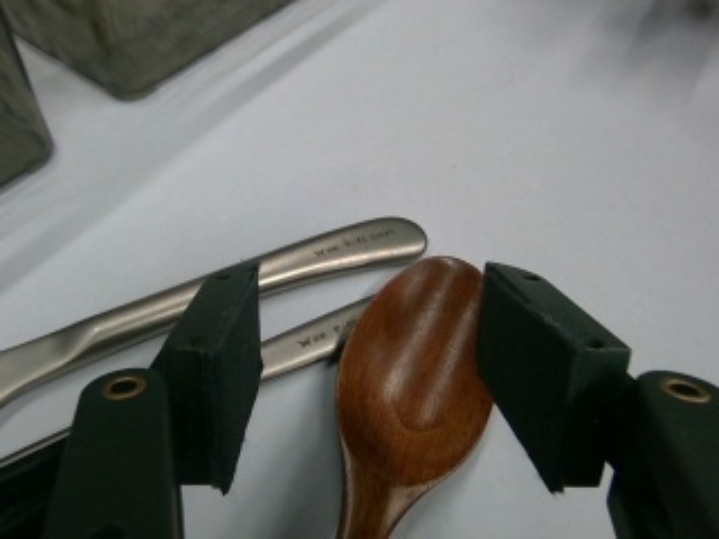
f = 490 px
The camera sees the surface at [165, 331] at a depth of 13.4 centimetres.
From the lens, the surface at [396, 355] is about 11.1 centimetres away.
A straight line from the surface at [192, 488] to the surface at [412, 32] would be 22.8 centimetres long.
